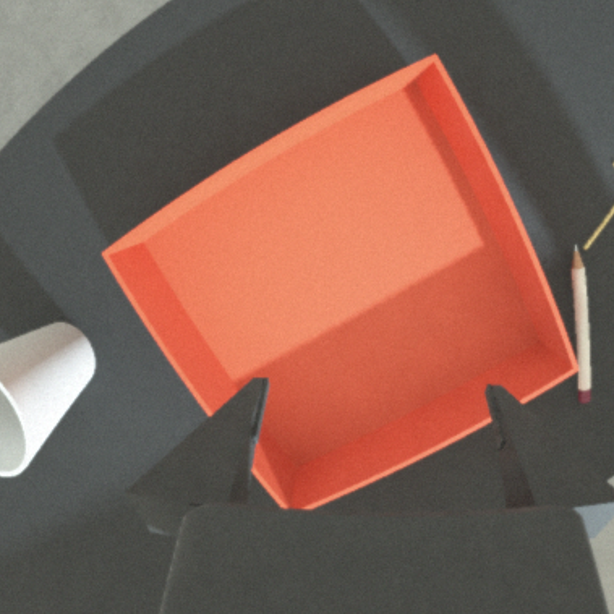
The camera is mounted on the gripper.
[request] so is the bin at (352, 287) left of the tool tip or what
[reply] Yes.
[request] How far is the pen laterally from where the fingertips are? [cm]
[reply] Right by 15.9 cm.
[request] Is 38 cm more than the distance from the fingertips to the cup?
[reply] Yes.
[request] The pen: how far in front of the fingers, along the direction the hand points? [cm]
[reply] About 13.7 cm.
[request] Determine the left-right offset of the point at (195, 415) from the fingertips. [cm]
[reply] Left by 13.2 cm.
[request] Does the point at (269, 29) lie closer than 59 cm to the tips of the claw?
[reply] Yes.
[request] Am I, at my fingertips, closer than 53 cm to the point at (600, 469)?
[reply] Yes.
